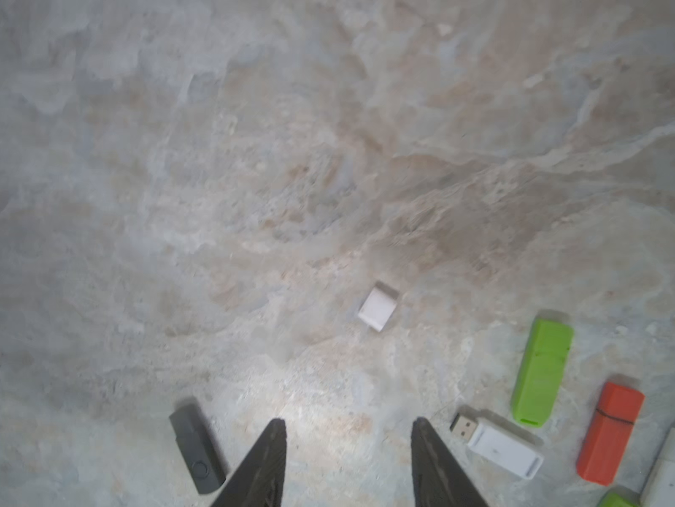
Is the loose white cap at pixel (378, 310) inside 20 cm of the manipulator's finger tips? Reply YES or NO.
YES
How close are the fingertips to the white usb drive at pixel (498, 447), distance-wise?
13.0 cm
